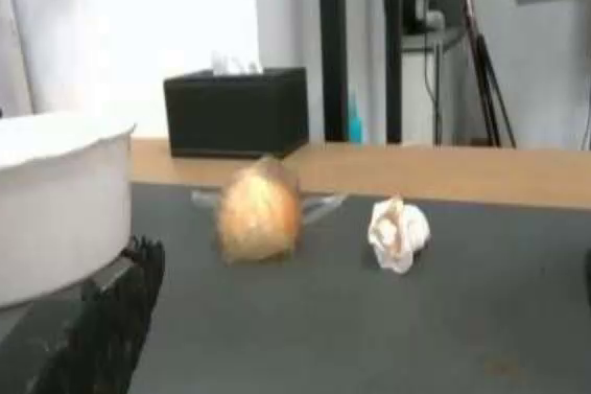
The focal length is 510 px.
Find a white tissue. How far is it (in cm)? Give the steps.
Pixel: (398, 226)
Opposite edges: (371, 221), (420, 249)
Span in pixels = sqrt((420 - 371)^2 + (249 - 221)^2) = 56 px
True span ≈ 4.8 cm
Depth = focal length * true span / span in pixels = 510 * 4.8 / 56 = 43.7 cm
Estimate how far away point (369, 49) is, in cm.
145.7
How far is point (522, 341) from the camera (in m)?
0.34
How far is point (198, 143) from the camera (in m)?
0.83
